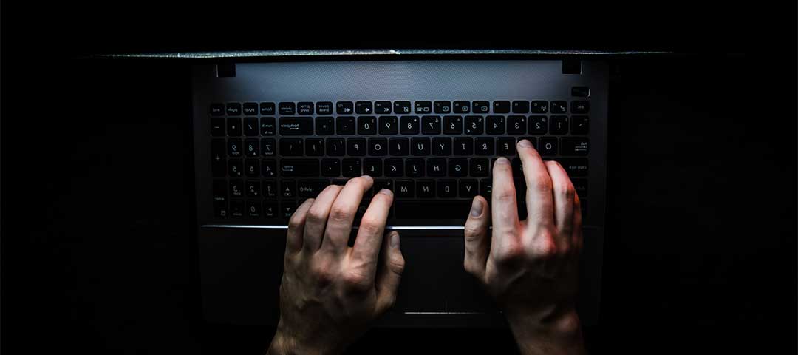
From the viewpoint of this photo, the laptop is 0.40 m away.
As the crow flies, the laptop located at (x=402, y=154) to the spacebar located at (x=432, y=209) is 0.06 m.
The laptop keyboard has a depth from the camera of 0.40 m.
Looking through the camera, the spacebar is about 0.40 m away.
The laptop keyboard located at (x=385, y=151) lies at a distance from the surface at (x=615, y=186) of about 0.23 m.
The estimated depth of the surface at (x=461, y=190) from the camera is 0.40 m.
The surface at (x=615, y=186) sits 0.42 m from the camera.
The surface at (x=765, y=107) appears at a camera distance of 0.42 m.
